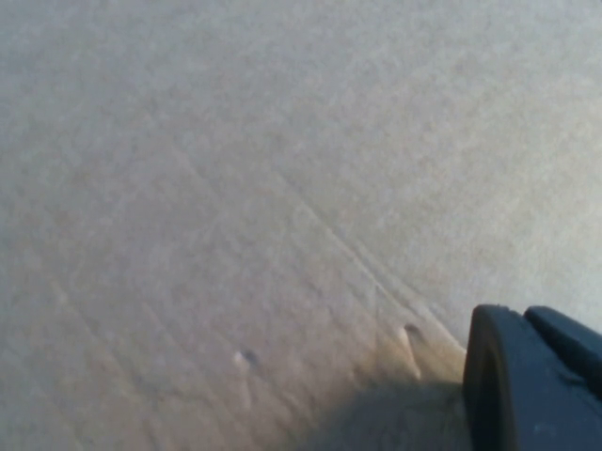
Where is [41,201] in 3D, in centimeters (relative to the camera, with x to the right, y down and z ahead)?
(-6.3, -0.7, 14.0)

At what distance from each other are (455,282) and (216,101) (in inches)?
3.12

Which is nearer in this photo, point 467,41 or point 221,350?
point 221,350

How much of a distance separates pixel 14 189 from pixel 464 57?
12.8 centimetres

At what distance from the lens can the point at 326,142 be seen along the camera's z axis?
0.500ft

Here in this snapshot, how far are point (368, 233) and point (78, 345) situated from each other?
71 mm

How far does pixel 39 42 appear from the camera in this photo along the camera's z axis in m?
0.164

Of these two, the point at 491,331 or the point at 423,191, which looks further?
the point at 423,191

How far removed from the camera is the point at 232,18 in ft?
0.563

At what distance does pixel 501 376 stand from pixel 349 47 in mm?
111

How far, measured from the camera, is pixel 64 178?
143 mm

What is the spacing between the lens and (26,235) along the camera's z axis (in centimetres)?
13.6

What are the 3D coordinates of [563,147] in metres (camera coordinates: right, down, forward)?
(0.070, -0.022, 0.156)

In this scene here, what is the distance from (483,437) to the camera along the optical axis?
4.16 inches

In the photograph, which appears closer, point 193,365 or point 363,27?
point 193,365

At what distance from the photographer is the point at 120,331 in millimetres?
126

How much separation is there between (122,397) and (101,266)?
0.031 m

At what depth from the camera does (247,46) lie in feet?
0.548

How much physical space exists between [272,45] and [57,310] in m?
0.094

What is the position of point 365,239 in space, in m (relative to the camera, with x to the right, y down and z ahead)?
(0.015, 0.002, 0.140)

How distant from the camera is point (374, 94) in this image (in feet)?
0.528
